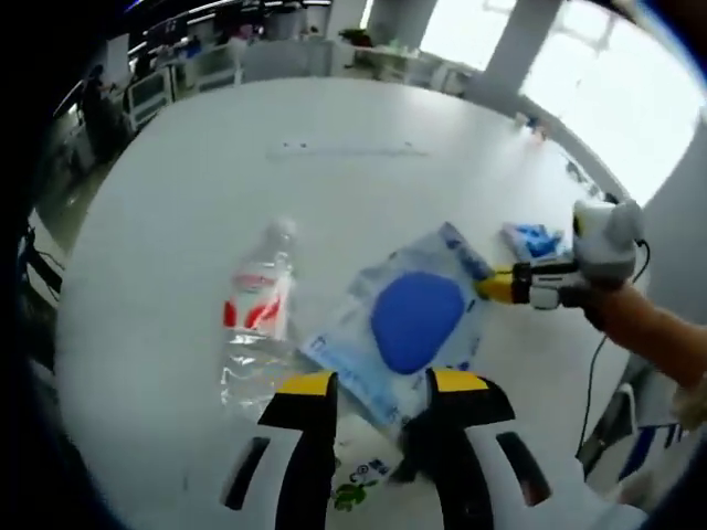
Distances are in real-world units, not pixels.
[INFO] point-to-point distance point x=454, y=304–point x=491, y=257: 11 centimetres
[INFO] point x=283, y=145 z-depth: 33 centimetres
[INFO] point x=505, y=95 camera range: 177 centimetres
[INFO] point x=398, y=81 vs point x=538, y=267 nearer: point x=538, y=267
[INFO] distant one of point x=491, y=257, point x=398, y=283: point x=491, y=257
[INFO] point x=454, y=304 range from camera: 23 centimetres
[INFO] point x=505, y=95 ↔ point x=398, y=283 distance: 292 centimetres
